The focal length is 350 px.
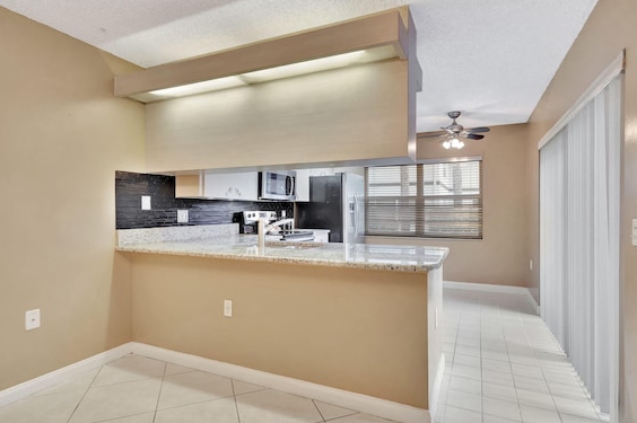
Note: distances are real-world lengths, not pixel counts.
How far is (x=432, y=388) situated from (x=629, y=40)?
2.07 m

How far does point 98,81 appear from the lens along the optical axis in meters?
2.74

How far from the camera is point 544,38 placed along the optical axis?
2487mm

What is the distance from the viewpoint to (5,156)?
7.26 feet

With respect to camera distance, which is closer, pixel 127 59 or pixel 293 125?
pixel 293 125

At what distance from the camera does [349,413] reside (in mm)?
2054

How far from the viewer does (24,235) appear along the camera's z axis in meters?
2.31

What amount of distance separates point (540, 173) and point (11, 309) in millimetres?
4823

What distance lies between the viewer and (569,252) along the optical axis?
2.67 meters

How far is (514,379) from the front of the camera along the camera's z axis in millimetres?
2439

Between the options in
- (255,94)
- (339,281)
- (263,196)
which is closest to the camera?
(339,281)

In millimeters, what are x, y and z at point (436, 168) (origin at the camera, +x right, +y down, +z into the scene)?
(1908, -692, 5533)

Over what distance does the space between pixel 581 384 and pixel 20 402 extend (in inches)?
145

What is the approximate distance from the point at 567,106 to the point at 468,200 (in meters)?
2.79

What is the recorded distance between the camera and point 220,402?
2.19m

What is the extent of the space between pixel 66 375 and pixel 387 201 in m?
4.72

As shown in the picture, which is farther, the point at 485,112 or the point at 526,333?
the point at 485,112

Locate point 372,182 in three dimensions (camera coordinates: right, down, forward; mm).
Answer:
(951, -517, 6071)

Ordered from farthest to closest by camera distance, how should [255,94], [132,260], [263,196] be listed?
1. [263,196]
2. [132,260]
3. [255,94]

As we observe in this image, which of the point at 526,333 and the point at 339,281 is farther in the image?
the point at 526,333

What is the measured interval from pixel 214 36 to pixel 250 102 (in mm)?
516

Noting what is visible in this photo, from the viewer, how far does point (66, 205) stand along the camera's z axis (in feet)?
8.30

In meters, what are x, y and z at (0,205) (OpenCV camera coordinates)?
(-1.96, -0.03, 2.19)
